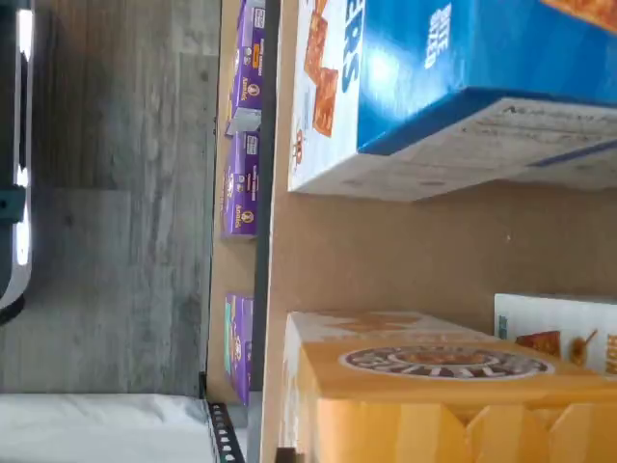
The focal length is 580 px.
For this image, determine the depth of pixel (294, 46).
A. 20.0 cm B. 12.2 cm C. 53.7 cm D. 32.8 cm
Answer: D
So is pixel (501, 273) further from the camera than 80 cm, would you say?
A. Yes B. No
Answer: B
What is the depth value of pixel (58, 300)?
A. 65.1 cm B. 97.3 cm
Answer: B
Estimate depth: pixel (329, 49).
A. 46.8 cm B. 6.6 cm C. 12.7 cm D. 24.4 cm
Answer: D
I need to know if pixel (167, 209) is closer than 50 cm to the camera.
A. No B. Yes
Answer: A
